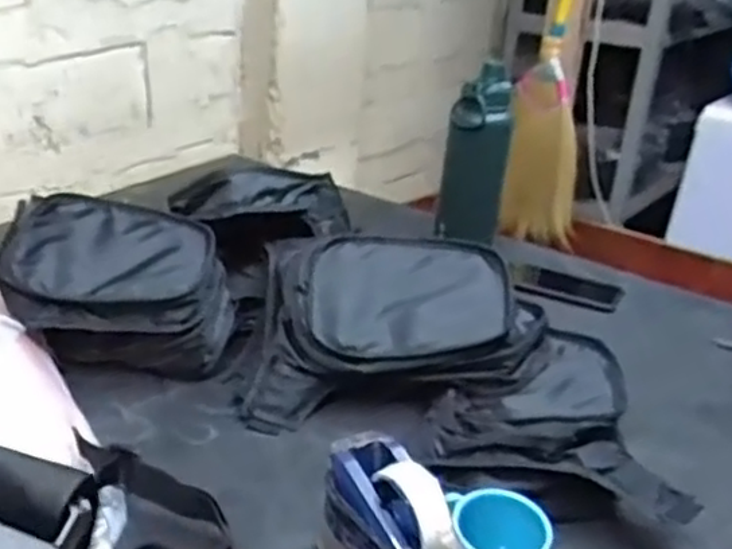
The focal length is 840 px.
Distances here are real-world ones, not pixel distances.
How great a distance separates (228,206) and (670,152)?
70.65 inches

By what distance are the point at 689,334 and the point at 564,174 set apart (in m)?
0.78

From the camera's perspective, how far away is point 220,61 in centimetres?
168.5

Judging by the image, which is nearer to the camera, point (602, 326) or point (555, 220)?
point (602, 326)

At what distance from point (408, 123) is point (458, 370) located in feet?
4.75

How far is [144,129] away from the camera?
5.145ft

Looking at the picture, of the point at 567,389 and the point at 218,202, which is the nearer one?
the point at 567,389

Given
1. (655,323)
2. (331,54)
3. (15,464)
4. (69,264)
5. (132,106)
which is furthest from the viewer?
(331,54)

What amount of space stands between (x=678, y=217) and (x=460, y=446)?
58.12 inches

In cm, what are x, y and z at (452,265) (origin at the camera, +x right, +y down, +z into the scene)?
(9.7, -0.8, 99.1)

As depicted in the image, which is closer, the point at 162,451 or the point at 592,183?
the point at 162,451

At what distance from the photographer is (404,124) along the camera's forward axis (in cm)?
226.1

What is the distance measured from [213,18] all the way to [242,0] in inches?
2.89

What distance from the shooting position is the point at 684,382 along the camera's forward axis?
111.6 centimetres

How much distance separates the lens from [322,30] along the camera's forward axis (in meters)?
1.73

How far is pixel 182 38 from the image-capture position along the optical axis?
1585mm

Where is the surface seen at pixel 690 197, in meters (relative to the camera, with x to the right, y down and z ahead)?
(0.736, -0.170, 2.056)

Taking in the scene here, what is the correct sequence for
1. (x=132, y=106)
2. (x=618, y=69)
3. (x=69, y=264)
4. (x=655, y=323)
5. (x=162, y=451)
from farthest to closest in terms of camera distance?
(x=618, y=69)
(x=132, y=106)
(x=655, y=323)
(x=69, y=264)
(x=162, y=451)

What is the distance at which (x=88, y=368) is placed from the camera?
95.9cm

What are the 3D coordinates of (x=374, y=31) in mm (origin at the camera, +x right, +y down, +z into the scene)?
(12, -591, 2130)

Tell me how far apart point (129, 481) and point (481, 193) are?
68.1 centimetres

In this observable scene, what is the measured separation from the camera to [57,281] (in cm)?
90.0

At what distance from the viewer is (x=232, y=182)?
98.9 cm
